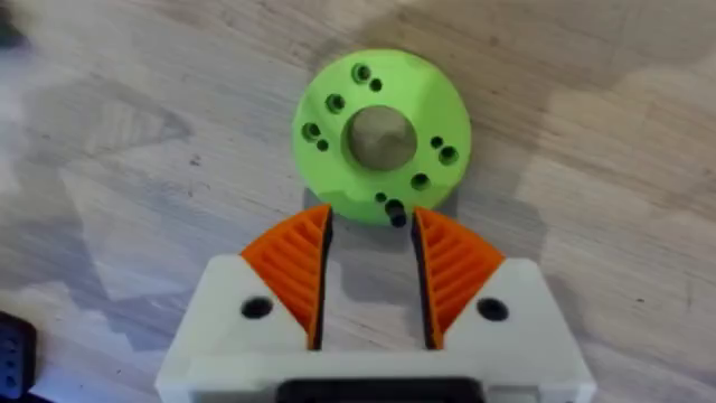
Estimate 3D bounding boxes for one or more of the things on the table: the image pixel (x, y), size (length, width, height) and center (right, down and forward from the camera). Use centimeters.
- green disc with holes: [405, 83], [8.7, 8.5, 1.7], [1.1, -3.2, 21.1] cm
- black plastic part: [394, 208], [1.3, 0.9, 1.8], [2.1, 0.4, 22.2] cm

